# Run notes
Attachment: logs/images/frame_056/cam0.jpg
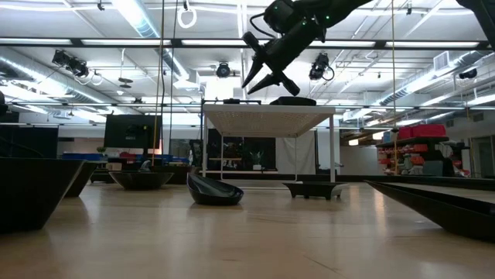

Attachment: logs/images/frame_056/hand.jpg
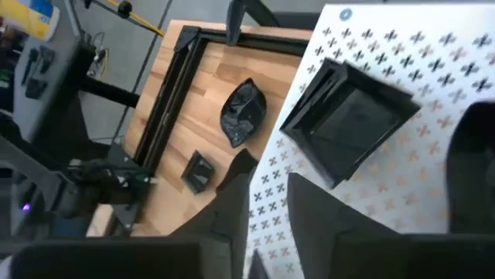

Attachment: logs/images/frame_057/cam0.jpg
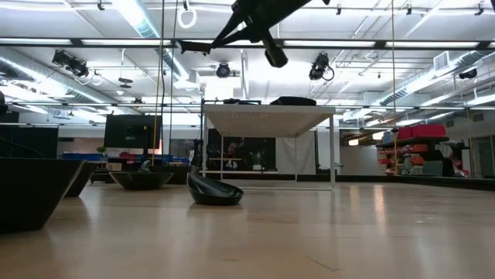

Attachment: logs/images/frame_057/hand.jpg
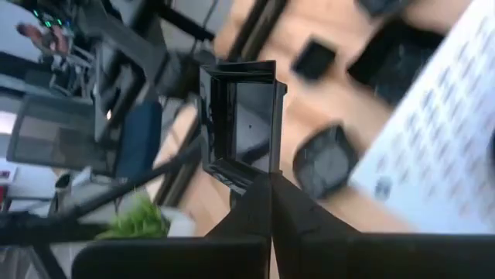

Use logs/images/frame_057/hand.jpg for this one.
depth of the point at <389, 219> 27.5 centimeters or so.
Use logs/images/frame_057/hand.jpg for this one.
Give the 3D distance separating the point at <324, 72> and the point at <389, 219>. Best guess: 21.4 centimeters.
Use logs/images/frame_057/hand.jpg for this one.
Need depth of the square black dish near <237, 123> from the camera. 13.9 centimeters.
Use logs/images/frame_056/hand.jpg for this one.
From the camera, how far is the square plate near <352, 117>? Close to 16.0 centimeters.
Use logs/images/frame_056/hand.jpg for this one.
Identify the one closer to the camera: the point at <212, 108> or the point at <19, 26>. The point at <212, 108>, I think.
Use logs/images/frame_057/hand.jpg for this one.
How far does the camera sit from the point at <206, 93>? The point at <206, 93> sits about 13.7 centimeters away.
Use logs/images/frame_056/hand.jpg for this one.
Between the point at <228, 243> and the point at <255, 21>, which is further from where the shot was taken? The more distant is the point at <255, 21>.
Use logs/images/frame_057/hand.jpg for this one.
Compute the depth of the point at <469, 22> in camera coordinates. Its depth is about 15.1 centimeters.
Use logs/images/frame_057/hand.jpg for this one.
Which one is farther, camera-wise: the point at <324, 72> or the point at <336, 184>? The point at <324, 72> lies farther out.
